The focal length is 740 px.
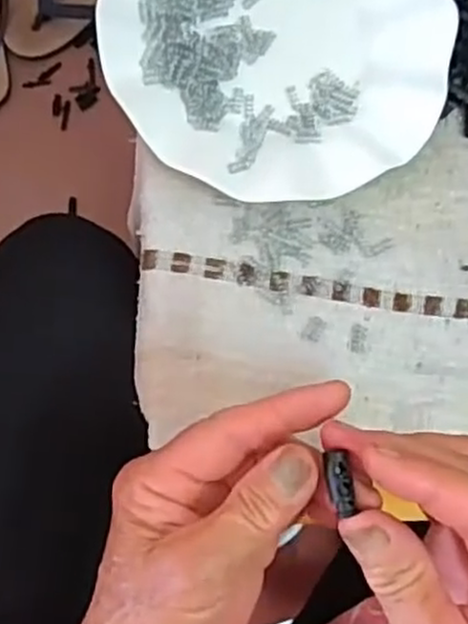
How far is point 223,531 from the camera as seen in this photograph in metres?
0.260

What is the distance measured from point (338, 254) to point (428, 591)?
0.199m

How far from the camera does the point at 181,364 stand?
15.24 inches

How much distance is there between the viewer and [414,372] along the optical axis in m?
0.408

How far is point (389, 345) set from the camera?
408 millimetres

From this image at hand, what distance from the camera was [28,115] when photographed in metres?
0.881

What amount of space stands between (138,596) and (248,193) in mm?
213

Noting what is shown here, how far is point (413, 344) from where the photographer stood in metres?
0.410

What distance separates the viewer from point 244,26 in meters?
0.418

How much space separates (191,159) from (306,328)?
10.7 cm

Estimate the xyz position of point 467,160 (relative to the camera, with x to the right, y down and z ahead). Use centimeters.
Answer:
(12.8, -8.3, 43.4)

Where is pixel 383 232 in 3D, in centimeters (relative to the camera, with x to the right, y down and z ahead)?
(8.0, -4.2, 41.8)

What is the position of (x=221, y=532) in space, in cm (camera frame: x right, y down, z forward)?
(-0.5, 8.0, 26.0)

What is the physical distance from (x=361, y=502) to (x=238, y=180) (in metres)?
0.188

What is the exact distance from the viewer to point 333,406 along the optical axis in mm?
278

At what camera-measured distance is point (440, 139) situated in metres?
0.434
